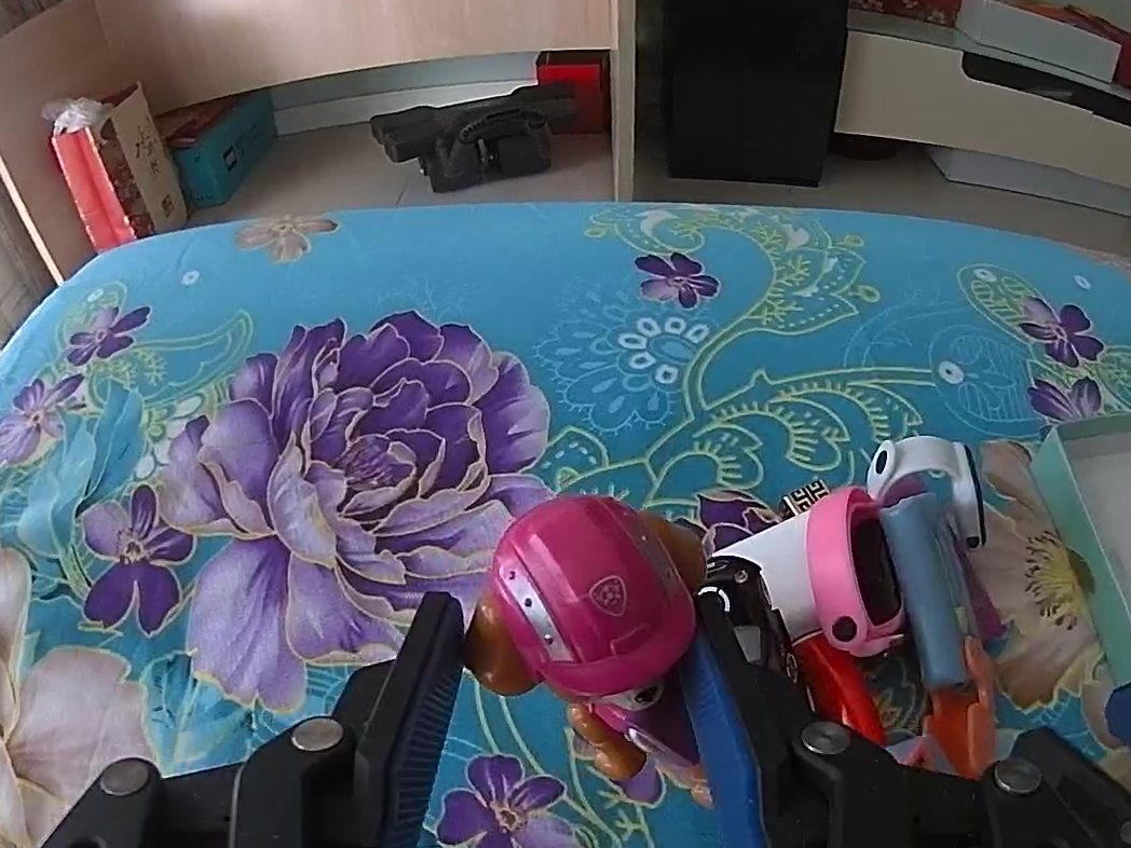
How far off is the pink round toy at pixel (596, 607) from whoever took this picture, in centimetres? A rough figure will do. approximately 10 cm
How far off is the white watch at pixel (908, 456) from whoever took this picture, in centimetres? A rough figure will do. approximately 23 cm
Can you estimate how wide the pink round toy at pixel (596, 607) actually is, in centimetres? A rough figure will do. approximately 3 cm
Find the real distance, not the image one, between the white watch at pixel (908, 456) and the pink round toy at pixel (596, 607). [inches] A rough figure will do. approximately 7 in
